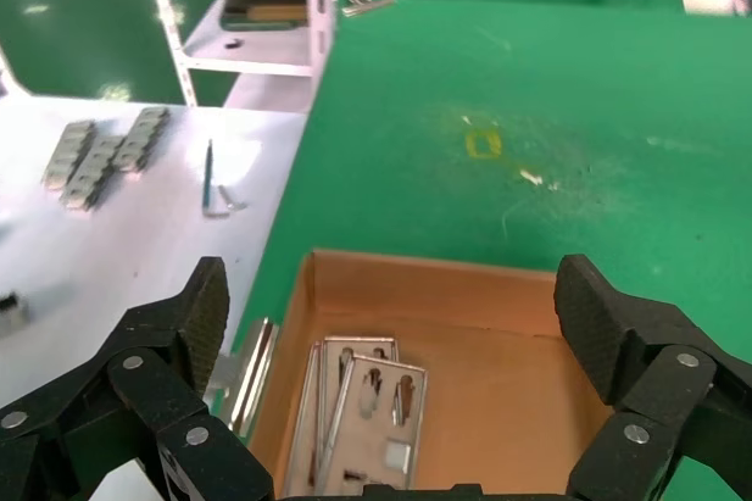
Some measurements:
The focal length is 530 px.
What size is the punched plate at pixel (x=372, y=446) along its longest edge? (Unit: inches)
I'd put the punched plate at pixel (x=372, y=446) at 2.7 inches.
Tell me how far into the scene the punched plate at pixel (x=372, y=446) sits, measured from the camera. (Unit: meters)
About 0.292 meters from the camera.
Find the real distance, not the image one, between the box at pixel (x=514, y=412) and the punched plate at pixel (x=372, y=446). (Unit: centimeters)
roughly 8.5 centimeters
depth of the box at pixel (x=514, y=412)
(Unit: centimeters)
Close to 30.5 centimeters.
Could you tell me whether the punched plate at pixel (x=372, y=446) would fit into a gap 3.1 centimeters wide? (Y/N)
N
